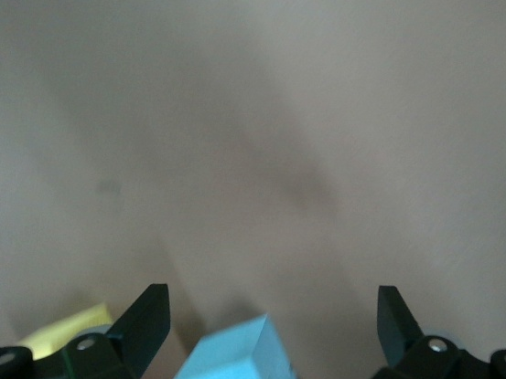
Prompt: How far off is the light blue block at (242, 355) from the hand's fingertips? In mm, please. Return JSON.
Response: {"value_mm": 80}

